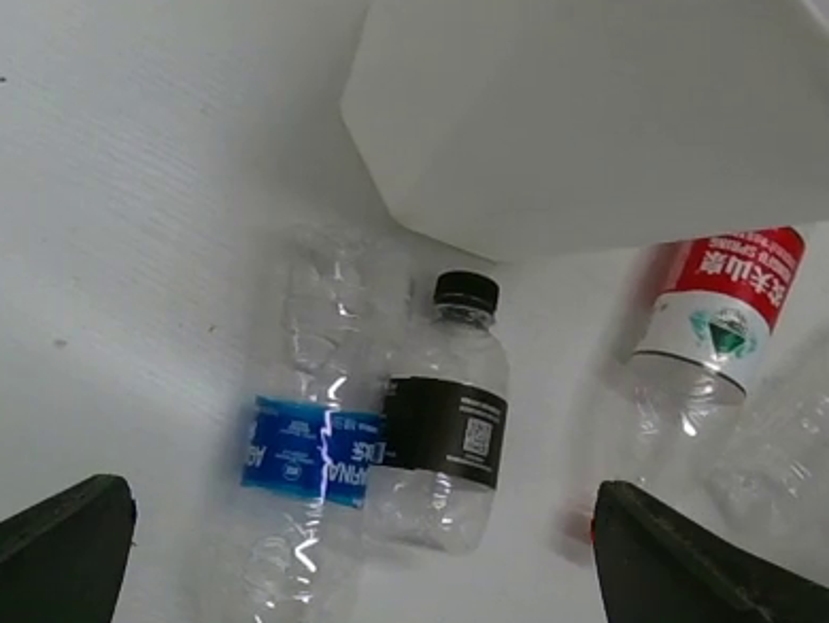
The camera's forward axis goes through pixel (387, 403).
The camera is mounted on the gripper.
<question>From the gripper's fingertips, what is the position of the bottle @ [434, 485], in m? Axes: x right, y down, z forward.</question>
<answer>0.027, 0.020, 0.227</answer>
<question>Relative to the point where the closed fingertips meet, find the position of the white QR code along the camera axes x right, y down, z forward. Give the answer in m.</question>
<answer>0.046, -0.005, 0.232</answer>
